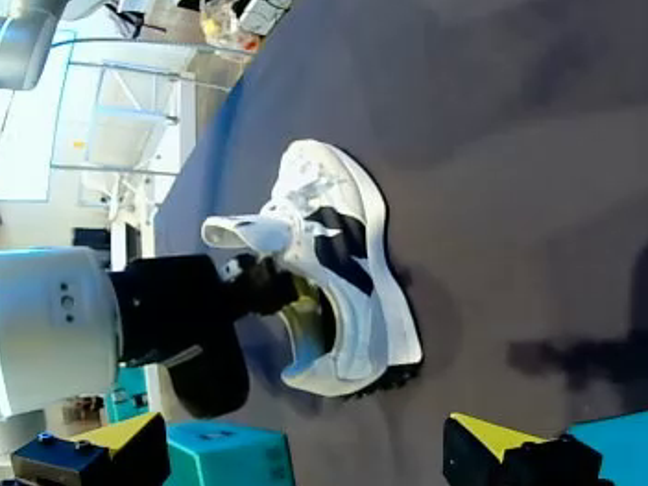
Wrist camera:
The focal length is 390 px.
Prompt: Looking at this photo, is the surface at (599, 420) farther from the camera than the surface at (405, 261)? Write 1 for yes and 0 for no.
Response: 0

Prompt: Looking at this photo, is the surface at (386, 182) farther from the camera than the sneaker near (340, 276)? Write 1 for yes and 0 for no.
Response: 1

Prompt: Looking at this photo, is the surface at (444, 4) farther from the camera than the surface at (514, 281)? Write 1 for yes and 0 for no.
Response: 1

Prompt: Guess how far the surface at (233, 222) is from the lens.
Response: 31.0 cm

Prompt: Can you estimate how far the surface at (444, 4) is from the sneaker near (340, 276)?
Response: 29.9 cm

Prompt: What's the range from the camera to the surface at (510, 156)?
Response: 28.9 cm

